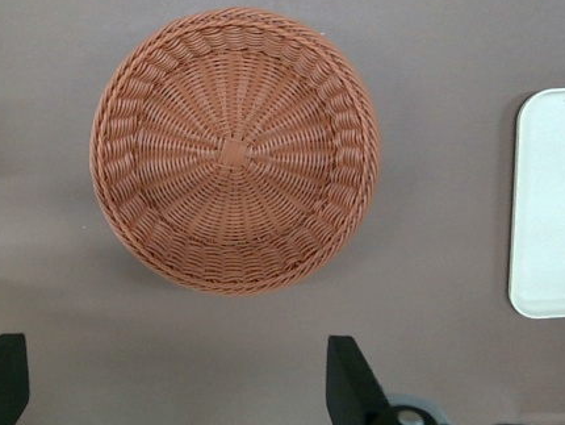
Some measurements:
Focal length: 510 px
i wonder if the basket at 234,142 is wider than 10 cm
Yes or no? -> yes
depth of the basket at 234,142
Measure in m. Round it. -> Estimated at 0.56 m.
